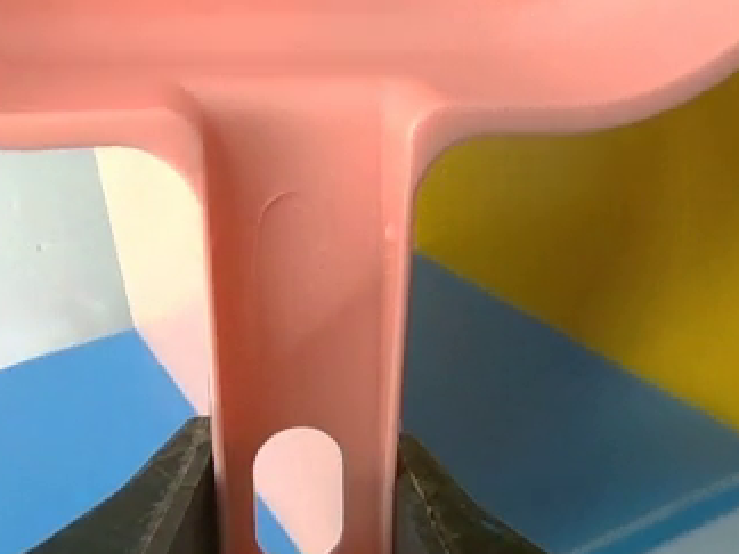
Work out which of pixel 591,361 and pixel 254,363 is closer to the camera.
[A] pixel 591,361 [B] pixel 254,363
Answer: B
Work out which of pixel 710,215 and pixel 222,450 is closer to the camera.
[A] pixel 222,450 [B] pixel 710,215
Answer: A
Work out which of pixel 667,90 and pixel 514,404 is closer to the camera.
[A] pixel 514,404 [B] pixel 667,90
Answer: B
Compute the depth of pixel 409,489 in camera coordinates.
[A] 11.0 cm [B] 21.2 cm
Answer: A
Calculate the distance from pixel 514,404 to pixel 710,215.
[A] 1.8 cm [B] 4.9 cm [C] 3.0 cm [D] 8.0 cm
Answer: D
